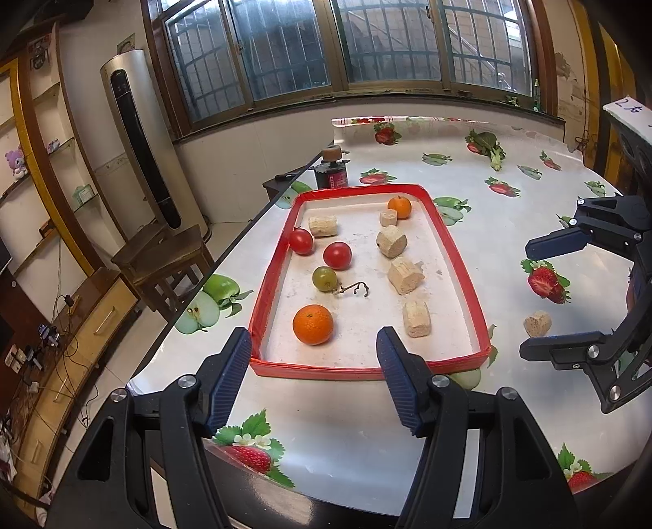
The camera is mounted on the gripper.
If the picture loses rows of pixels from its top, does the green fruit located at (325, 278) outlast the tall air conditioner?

Yes.

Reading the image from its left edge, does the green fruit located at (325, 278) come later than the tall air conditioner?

Yes.

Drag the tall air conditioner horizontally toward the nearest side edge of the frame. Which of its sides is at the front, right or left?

Left.

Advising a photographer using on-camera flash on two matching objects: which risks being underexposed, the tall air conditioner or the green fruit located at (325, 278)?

The tall air conditioner.

